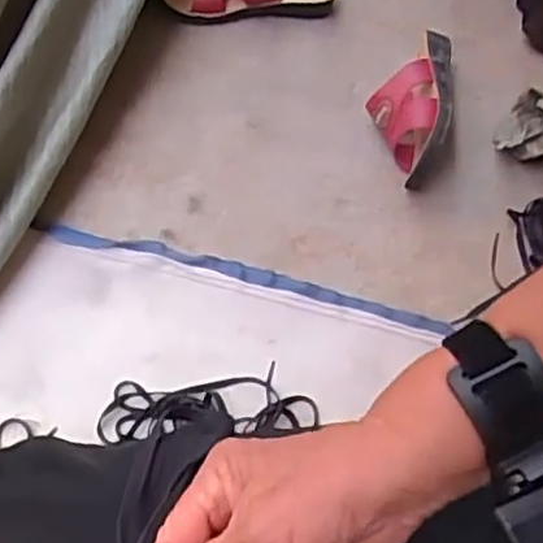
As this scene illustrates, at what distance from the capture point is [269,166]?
36.98 inches

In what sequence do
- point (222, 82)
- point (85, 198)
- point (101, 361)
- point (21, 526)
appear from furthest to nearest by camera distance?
point (222, 82) > point (85, 198) > point (101, 361) > point (21, 526)

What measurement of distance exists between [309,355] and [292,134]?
0.293 metres

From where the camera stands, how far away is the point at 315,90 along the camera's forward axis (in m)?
1.018

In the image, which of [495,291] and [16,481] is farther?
[495,291]

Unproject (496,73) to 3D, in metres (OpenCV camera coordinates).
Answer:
(0.313, -0.277, 1.077)

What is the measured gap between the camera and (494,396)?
0.306 metres

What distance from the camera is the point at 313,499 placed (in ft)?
1.000

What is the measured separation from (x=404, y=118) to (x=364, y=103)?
120 mm

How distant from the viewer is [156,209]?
2.911 ft

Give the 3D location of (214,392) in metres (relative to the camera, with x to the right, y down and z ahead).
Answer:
(-0.058, 0.121, 0.783)

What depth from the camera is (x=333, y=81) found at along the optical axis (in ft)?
3.371

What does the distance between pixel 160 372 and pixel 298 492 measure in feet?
1.673

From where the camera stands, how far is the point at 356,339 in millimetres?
853

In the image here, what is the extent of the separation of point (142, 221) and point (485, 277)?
0.400 m

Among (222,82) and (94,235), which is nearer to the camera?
(94,235)

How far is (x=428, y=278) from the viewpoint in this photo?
0.899 meters

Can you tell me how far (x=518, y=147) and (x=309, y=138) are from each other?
0.831 ft

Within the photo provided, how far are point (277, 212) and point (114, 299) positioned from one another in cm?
21.9

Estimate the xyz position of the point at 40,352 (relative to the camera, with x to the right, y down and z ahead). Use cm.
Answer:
(-23.9, 8.4, 79.4)

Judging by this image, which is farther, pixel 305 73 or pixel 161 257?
pixel 305 73

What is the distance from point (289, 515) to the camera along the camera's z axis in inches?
11.99

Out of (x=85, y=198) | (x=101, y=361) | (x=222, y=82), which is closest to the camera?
(x=101, y=361)
